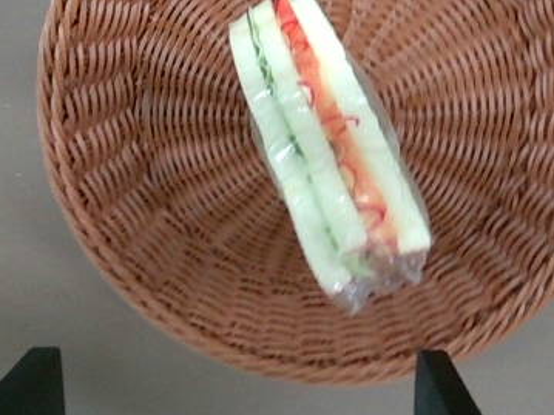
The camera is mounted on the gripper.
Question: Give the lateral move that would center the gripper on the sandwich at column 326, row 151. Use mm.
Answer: Right by 29 mm

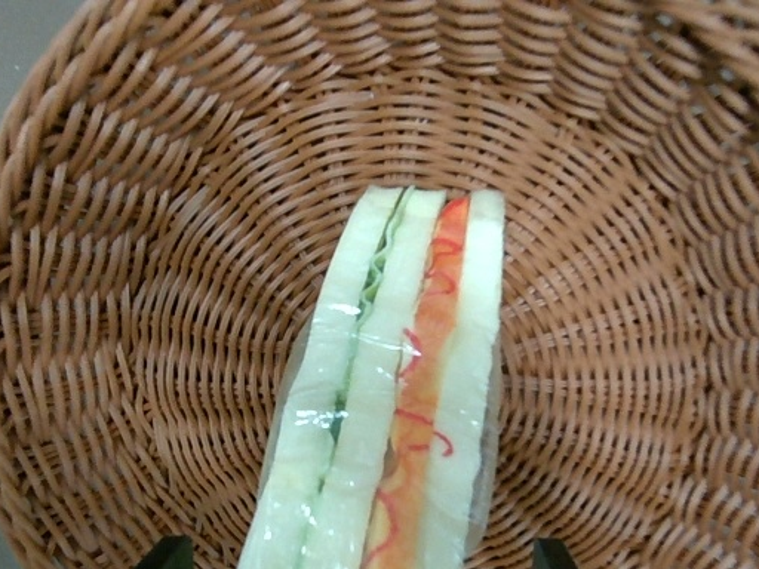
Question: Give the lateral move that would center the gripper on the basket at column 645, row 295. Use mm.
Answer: Right by 96 mm

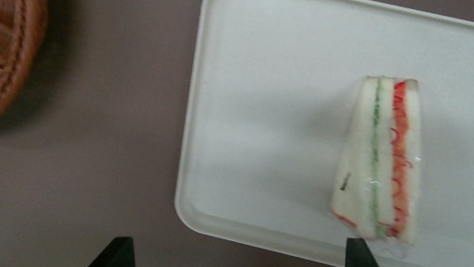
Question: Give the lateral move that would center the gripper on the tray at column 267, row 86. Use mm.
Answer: Right by 11 mm

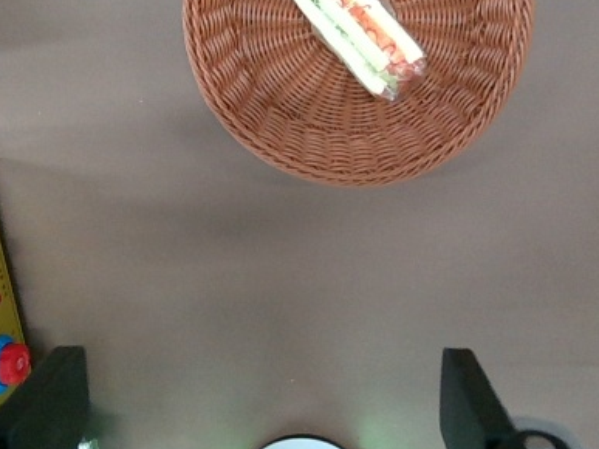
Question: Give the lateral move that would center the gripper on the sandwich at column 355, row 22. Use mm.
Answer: Right by 46 mm

